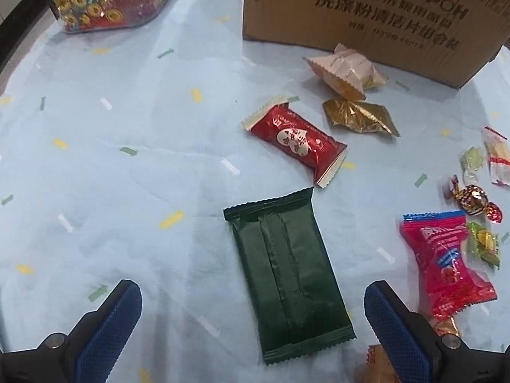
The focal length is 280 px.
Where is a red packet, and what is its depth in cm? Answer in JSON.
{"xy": [297, 141], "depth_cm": 16.2}
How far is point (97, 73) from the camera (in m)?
0.191
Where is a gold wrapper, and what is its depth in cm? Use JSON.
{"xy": [361, 116], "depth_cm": 18.2}
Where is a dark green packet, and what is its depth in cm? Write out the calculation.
Location: (288, 275)
Edges: (247, 287), (331, 264)
Apparent span = √((331 - 247)² + (287 - 264)²) = 87 px
Physical span ≈ 4.9 cm
Distance = focal length × physical span / apparent span = 280 × 4.9 / 87 = 15.8 cm
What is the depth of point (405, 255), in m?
0.162
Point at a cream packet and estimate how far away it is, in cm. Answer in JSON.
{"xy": [343, 70], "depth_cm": 16.6}
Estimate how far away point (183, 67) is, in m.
0.196
